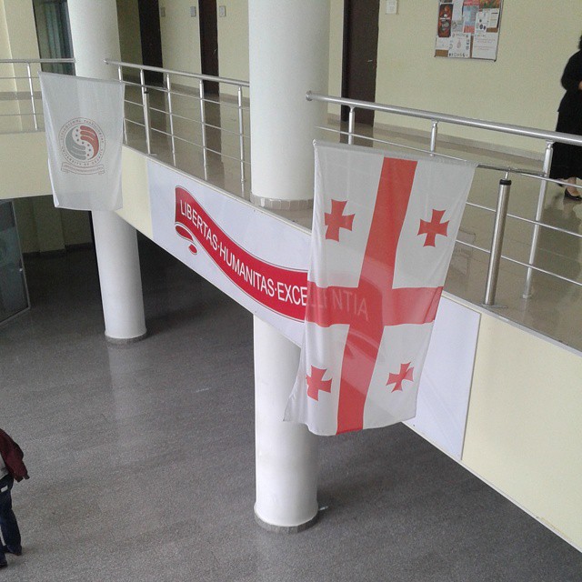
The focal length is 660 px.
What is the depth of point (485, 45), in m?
5.531
